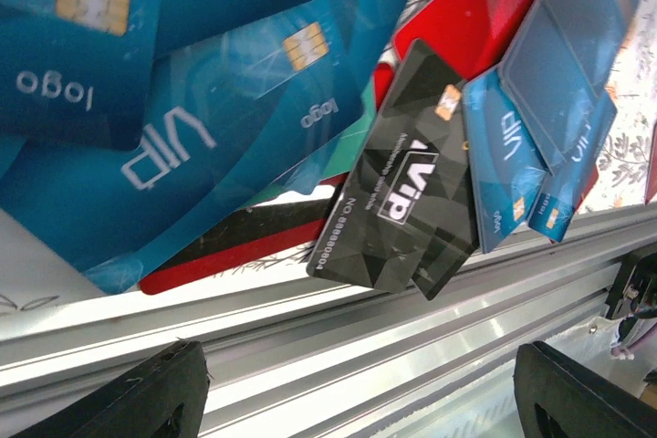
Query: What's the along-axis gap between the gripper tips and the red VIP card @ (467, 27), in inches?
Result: It's 3.1 inches.
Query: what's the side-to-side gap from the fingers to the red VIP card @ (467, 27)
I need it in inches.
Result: Roughly 1.4 inches to the right for the red VIP card @ (467, 27).
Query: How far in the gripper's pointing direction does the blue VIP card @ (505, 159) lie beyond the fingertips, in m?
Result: About 0.097 meters along the axis.
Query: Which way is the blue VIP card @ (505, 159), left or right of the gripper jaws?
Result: Pretty sure it's right.
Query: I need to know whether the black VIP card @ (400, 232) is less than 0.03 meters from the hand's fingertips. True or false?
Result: false
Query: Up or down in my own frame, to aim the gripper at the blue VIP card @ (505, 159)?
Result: In gripper coordinates, the vertical direction toward the blue VIP card @ (505, 159) is up.
